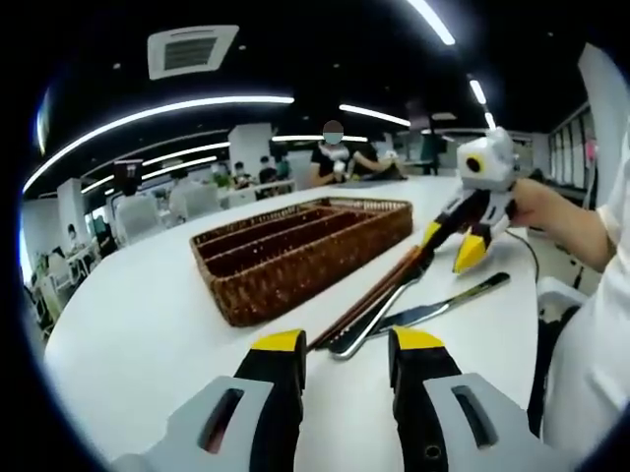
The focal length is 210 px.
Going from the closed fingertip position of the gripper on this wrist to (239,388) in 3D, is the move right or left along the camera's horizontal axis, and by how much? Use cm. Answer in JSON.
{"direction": "left", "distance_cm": 3.2}

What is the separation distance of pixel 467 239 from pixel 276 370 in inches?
9.02

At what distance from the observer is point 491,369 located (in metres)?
0.094

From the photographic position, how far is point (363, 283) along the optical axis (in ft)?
0.739

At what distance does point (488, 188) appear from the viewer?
216 millimetres

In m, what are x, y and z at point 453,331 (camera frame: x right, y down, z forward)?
(0.095, 0.073, 0.138)

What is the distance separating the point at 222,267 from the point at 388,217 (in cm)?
23.8

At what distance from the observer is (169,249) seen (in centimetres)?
43.6

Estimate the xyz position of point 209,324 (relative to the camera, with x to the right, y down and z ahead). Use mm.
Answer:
(-128, 83, 169)

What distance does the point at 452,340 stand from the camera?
0.130 m

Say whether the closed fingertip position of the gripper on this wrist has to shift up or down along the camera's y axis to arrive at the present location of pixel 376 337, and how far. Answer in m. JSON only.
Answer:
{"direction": "down", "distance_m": 0.025}

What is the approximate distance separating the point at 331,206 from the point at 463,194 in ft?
1.074

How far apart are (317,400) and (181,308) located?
0.201 meters

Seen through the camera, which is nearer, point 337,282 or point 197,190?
point 337,282

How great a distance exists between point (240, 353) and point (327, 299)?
10.0cm

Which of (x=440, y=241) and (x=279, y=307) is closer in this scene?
(x=279, y=307)

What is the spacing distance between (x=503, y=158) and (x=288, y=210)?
0.417 metres

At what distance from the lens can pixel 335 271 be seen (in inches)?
9.44

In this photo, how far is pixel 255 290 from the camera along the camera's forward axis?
0.578 ft

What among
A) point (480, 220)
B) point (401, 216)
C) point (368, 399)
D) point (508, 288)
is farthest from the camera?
point (401, 216)

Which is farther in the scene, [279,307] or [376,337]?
[279,307]

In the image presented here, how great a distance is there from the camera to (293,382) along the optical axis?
0.068 metres

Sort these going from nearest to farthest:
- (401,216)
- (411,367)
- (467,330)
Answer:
(411,367) → (467,330) → (401,216)

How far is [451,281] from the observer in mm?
205

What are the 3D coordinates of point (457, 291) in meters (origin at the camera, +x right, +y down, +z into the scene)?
(0.126, 0.051, 0.187)

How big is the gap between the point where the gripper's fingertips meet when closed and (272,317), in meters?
0.086

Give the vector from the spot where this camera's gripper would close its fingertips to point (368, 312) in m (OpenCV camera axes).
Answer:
(0.032, 0.012, 0.053)
